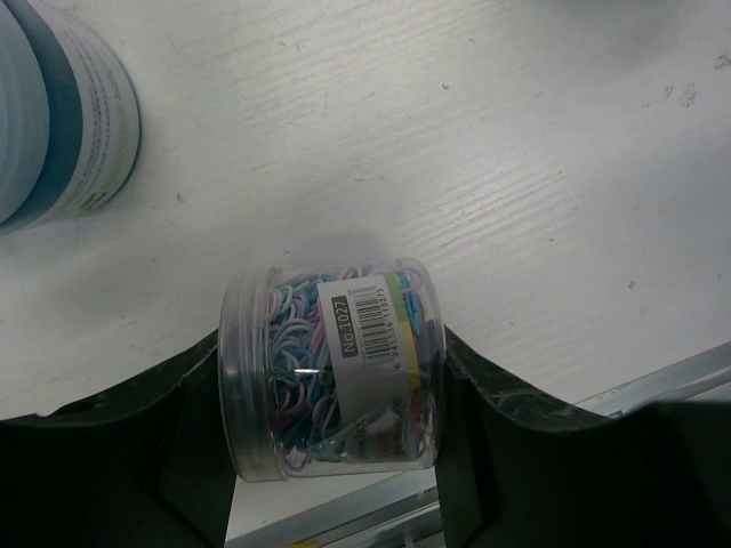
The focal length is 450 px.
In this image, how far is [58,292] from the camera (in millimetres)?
155

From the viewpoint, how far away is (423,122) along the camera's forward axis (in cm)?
15.0

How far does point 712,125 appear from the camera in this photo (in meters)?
0.157

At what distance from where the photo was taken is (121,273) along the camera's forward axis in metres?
0.155

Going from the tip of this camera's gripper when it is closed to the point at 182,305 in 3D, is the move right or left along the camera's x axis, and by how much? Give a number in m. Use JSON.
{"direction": "left", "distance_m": 0.057}

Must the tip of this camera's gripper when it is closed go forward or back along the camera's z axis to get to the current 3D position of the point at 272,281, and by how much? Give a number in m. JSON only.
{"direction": "back", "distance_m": 0.026}

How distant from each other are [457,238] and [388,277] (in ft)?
0.163

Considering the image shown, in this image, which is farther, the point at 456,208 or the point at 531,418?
the point at 456,208

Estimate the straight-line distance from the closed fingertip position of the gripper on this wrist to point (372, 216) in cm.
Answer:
4.1

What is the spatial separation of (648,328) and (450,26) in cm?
13.6

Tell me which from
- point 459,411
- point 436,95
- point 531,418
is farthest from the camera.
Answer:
point 436,95

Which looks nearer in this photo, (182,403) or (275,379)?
(182,403)

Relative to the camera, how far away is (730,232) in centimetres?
16.8

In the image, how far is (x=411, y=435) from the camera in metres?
0.111

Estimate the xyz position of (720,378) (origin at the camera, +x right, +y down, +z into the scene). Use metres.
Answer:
(0.152, 0.042, 0.185)

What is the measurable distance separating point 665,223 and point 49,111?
7.65 inches

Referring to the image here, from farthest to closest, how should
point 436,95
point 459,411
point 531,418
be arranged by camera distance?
point 436,95 → point 459,411 → point 531,418

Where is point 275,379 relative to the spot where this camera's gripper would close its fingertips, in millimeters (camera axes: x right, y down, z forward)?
(-14, 8, -42)

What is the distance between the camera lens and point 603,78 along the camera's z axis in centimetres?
15.0

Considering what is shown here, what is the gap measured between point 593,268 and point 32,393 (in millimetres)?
214

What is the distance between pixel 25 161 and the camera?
9.2 centimetres

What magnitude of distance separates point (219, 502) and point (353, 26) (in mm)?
141

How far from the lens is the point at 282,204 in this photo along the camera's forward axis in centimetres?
15.3

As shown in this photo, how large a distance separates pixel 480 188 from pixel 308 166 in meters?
0.060

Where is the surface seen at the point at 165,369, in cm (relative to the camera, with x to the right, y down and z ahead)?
(-4.3, 2.0, 9.9)

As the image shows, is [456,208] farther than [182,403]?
Yes

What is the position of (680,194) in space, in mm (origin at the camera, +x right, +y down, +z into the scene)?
(119, -31, 163)
